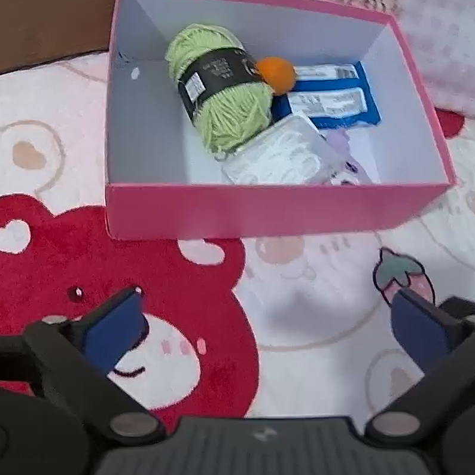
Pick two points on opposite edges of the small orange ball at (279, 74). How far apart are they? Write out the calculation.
Physical size: about 3.6 cm
Opposite edges: (266, 57), (290, 89)
Apparent size = sqrt((290 - 266)^2 + (89 - 57)^2) = 40 px
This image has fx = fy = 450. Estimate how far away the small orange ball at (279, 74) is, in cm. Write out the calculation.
Distance = focal length * physical size / apparent size = 450 * 3.6 / 40 = 40.5 cm
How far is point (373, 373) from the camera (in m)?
0.334
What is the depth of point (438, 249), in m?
0.410
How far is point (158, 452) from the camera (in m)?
0.055
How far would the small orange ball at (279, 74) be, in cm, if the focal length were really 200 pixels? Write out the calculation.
Distance = focal length * physical size / apparent size = 200 * 3.6 / 40 = 18.0 cm
